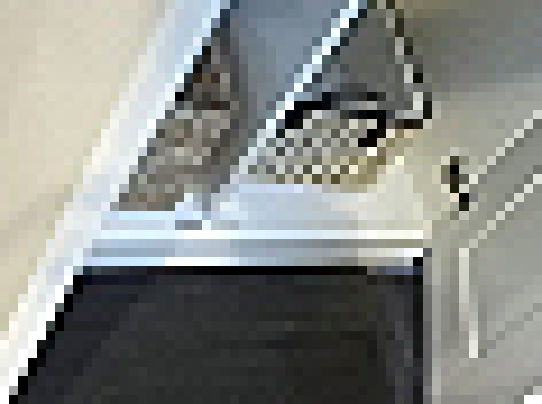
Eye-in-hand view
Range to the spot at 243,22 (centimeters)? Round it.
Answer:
95 cm
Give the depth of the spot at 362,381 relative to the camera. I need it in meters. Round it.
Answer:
1.21 m
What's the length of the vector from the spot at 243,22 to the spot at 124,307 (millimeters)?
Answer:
417 mm
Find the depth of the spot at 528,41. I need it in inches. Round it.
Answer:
43 in
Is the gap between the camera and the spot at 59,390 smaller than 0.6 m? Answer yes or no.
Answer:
no
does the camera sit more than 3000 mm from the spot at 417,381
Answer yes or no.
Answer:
no
